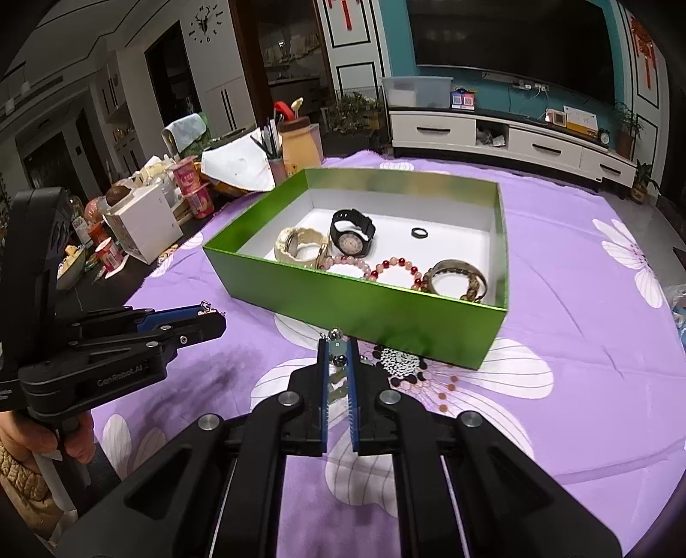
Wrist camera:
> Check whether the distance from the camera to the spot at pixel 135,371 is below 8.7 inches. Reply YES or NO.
YES
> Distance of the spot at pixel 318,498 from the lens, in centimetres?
13.1 centimetres
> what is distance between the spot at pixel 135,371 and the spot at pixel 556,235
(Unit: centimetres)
46.2 centimetres
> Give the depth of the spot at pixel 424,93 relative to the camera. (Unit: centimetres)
138.1 centimetres
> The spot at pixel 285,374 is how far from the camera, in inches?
8.3 inches
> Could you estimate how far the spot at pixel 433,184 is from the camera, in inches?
11.7 inches
